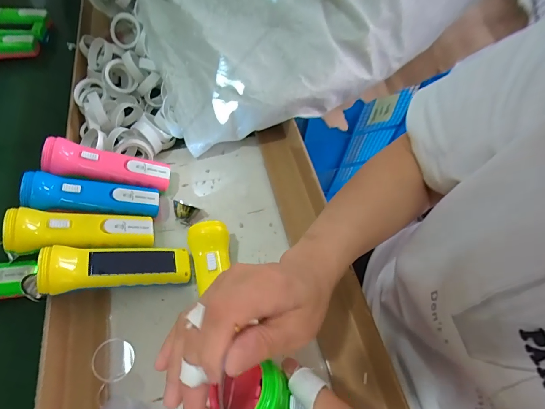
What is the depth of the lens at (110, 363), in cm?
34.3
